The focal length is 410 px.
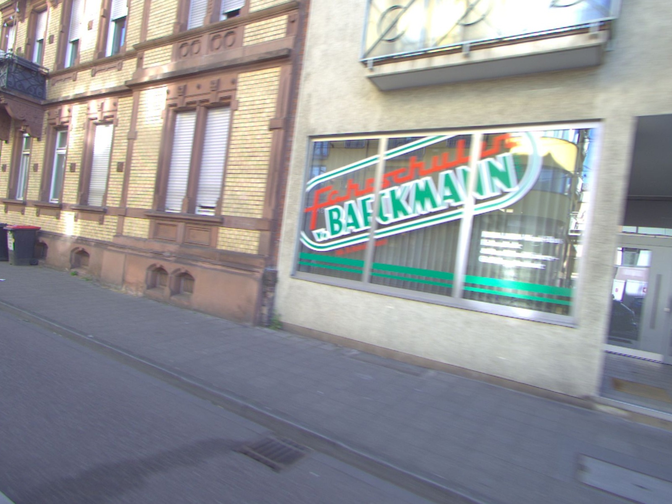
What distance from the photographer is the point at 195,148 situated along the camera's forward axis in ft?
27.7

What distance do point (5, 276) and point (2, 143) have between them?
22.5ft

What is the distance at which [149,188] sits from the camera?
29.7ft

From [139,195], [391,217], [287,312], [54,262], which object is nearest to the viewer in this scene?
[391,217]

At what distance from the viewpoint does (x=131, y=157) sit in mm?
9492

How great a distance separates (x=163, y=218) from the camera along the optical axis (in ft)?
28.4

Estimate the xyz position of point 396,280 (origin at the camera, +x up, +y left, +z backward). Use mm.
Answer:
(-428, -942, -6437)

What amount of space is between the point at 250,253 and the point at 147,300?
2.67m

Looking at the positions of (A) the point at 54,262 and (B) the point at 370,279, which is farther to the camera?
(A) the point at 54,262

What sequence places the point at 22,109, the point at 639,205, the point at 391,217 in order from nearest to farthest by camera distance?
the point at 391,217
the point at 639,205
the point at 22,109

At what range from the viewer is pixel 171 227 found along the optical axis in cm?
861

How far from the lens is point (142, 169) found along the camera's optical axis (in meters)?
9.27

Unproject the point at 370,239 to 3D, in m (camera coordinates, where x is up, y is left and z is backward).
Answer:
(0.18, -0.52, -6.32)

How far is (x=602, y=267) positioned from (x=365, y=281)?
3.05 meters

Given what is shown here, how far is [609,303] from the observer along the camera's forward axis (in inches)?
182

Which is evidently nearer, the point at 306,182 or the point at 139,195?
the point at 306,182

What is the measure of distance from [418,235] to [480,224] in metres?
0.92

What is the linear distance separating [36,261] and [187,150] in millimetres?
6438

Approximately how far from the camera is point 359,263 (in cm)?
643

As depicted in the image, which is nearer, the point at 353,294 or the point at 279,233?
the point at 353,294

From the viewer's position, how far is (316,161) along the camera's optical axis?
740cm

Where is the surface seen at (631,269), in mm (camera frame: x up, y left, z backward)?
(-322, -5769, -8181)

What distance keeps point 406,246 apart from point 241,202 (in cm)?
312
